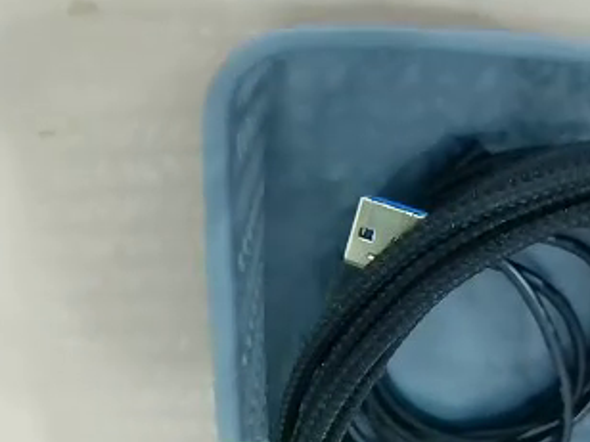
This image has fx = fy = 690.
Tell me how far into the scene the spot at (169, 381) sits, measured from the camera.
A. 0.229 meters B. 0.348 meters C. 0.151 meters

B

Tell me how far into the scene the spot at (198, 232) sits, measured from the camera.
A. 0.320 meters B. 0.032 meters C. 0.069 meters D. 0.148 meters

A

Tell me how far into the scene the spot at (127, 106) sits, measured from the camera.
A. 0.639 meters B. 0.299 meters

B

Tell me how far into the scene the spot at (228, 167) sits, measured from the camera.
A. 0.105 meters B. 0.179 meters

B

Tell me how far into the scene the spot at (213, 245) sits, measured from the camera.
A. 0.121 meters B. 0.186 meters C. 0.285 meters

B

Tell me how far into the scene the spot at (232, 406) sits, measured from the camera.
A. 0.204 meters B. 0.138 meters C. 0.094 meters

A

